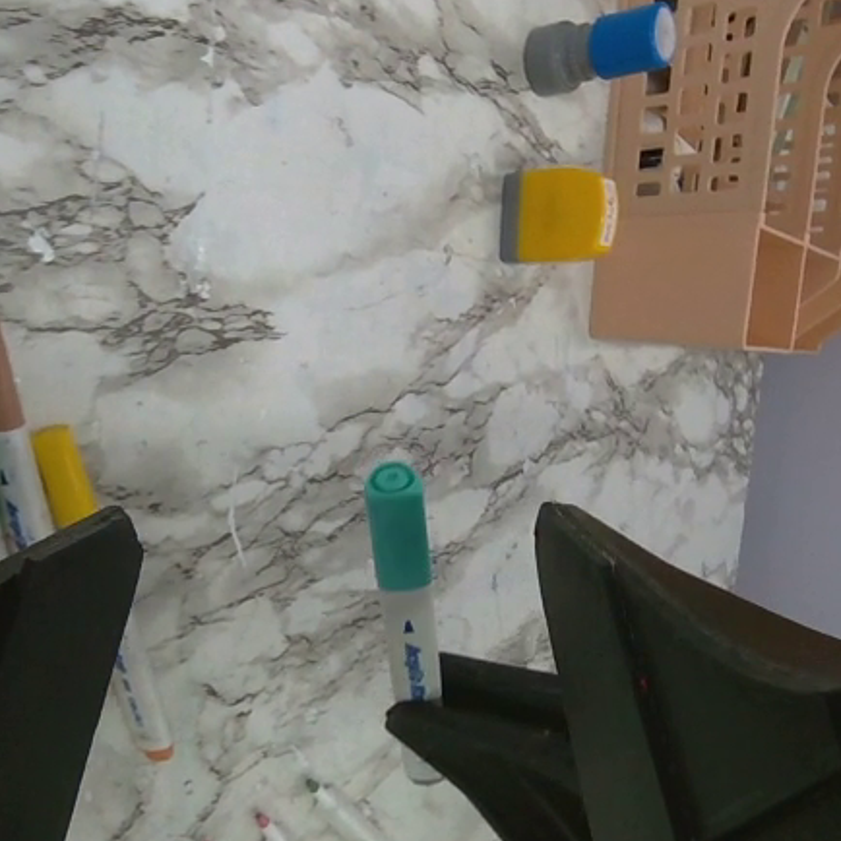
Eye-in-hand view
(1) Is the white pen located at (x=357, y=832) inside 0.2 m of the manipulator's finger tips? Answer yes or no.
Solution: no
(2) Does the TCP fall short of the peach file rack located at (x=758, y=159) after 0.6 m along its heading? Answer yes or no.
Solution: no
(3) Give the lateral move that would center the gripper on the peach file rack. (Unit: meters)
Solution: right 0.203 m
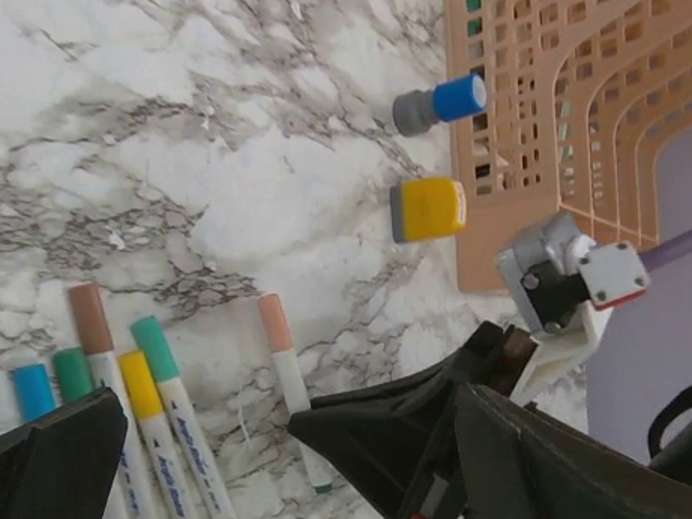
(4) Is the yellow bottle inside 0.4 m of the manipulator's finger tips? Answer yes or no.
Solution: yes
(5) Does the TCP fall short of the peach file divider rack located at (x=559, y=32) after 0.9 m along its heading? Answer yes or no.
Solution: no
(6) Give the lateral move that would center the gripper on the peach file divider rack located at (x=559, y=32). (Unit: meters)
Solution: right 0.198 m
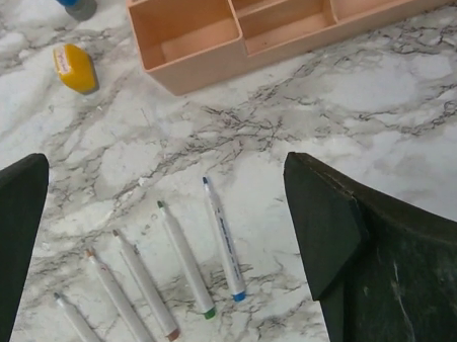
(7) Is the white pen located at (x=174, y=232) inside 0.6 m of the manipulator's finger tips? Answer yes or no.
Solution: yes
